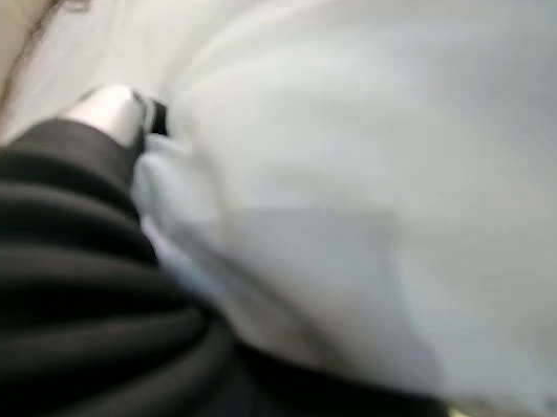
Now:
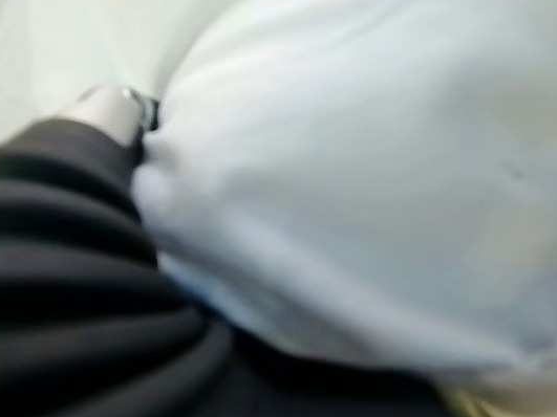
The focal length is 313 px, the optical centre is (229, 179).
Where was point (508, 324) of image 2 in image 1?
out of view
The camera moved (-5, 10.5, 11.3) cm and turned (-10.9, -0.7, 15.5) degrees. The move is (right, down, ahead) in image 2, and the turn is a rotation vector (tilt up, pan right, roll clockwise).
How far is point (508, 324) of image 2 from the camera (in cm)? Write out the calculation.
Match in image 1: out of view, so can't triangulate
Depth by eye ≈ 7.9 cm
